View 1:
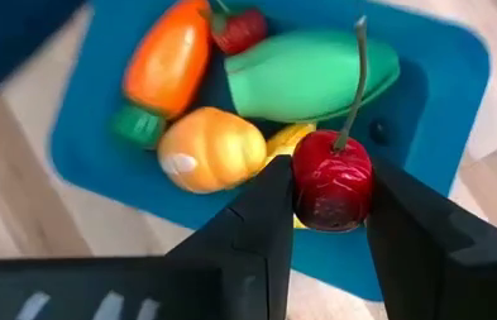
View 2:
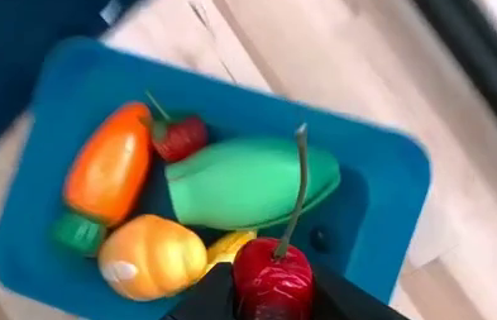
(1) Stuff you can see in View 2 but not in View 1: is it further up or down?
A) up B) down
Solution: A) up
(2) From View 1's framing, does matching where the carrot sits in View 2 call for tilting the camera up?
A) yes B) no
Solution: A) yes
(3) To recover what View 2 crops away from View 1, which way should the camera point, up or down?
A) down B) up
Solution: A) down
